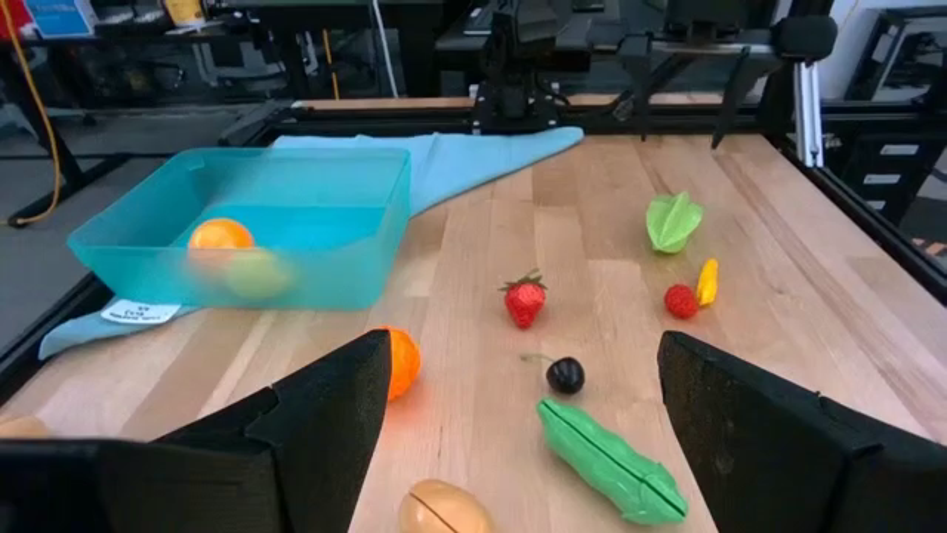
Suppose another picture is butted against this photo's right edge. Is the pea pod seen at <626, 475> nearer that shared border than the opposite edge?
yes
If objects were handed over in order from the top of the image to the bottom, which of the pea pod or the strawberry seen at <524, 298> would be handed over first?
the strawberry
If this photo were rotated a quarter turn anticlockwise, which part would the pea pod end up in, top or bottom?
top
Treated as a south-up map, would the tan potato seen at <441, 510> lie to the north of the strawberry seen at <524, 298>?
yes
